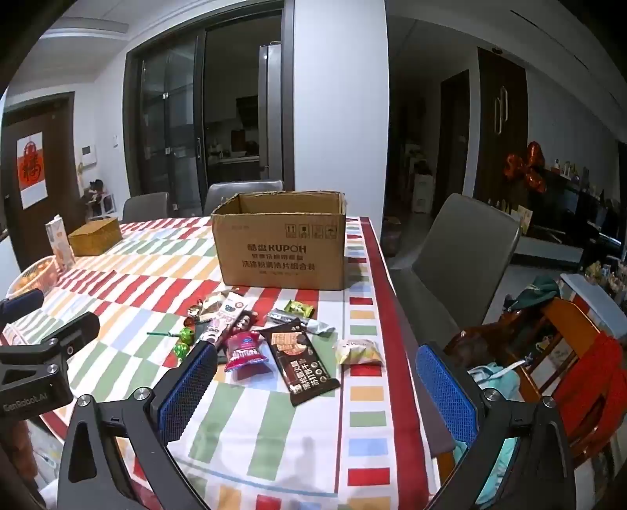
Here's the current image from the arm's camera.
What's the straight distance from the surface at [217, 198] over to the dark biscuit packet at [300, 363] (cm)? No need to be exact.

~89 cm

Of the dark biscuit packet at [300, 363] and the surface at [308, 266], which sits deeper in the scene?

the surface at [308, 266]

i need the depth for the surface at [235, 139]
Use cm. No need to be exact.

~336 cm

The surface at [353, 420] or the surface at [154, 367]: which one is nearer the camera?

the surface at [353, 420]

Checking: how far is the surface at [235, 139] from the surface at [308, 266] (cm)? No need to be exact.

~385 cm

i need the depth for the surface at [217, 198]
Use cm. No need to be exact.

~95 cm

